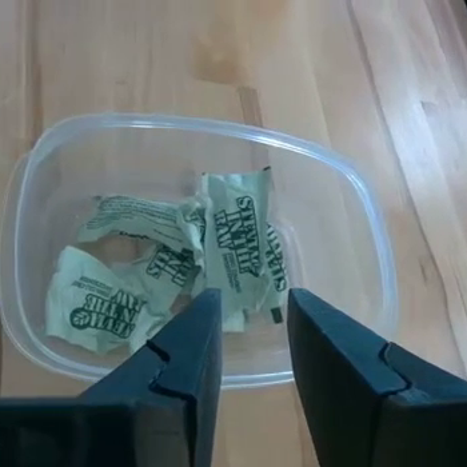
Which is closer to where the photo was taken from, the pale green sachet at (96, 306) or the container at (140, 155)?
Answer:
For the pale green sachet at (96, 306) versus the container at (140, 155), closer to the camera is the pale green sachet.
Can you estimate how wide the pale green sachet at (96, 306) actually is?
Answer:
The physical width of the pale green sachet at (96, 306) comes out to 4.0 centimetres.
